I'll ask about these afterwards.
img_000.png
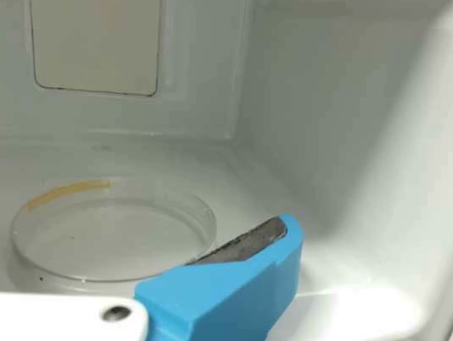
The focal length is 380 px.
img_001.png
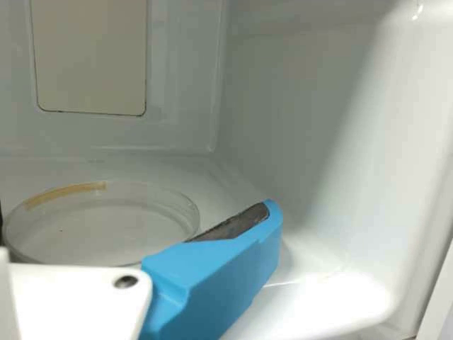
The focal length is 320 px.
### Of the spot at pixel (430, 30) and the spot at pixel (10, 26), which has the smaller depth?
The spot at pixel (430, 30) is closest.

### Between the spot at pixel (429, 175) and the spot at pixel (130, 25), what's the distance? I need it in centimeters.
Just about 27.7 cm.

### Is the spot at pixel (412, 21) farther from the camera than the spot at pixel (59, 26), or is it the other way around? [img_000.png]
Looks like the spot at pixel (59, 26).

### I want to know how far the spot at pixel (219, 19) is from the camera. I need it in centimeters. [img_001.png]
31.3 cm, roughly.

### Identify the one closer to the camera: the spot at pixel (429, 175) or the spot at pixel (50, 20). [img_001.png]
That would be the spot at pixel (429, 175).

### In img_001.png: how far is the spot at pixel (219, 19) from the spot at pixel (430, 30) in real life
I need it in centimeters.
They're about 22.4 cm apart.

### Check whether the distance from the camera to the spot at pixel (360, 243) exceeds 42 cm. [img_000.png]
no

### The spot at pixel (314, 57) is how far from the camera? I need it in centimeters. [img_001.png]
I'd say 19.7 cm.

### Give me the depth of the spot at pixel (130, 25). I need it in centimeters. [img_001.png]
I'd estimate 29.9 cm.

